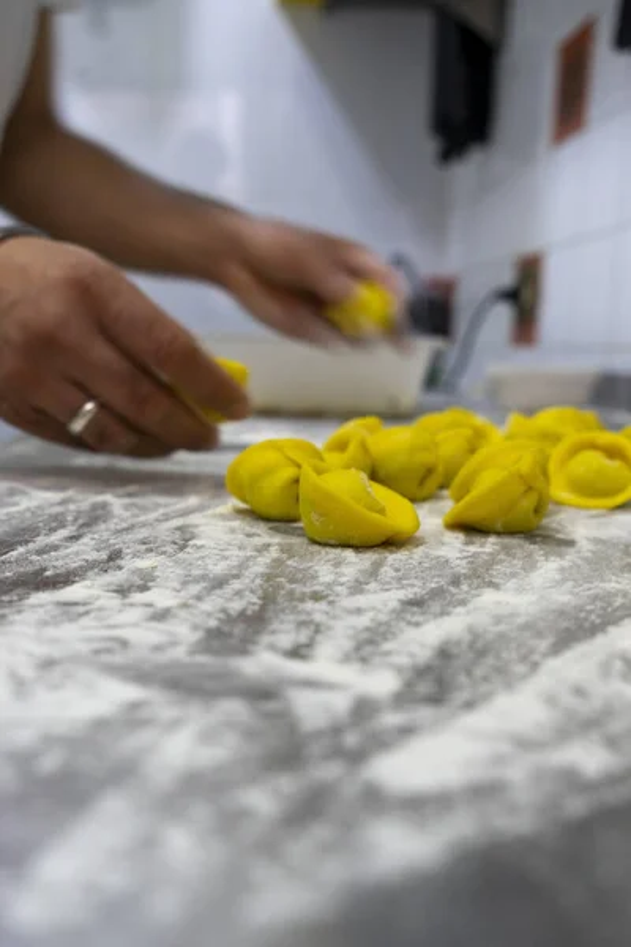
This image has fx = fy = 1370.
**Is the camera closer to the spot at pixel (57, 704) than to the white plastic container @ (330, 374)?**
yes

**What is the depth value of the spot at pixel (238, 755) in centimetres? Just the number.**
59.4

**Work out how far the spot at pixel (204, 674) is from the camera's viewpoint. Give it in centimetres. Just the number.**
63.4

